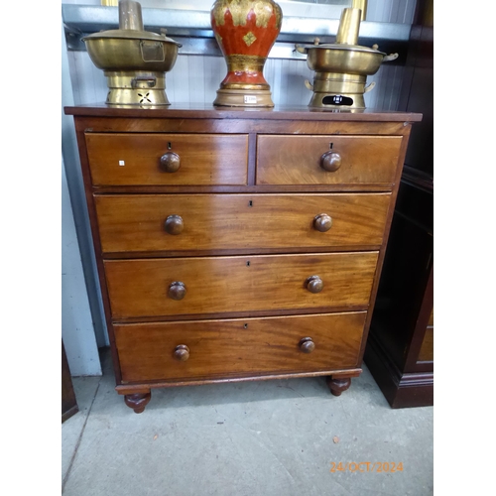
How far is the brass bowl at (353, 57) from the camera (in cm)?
112.6
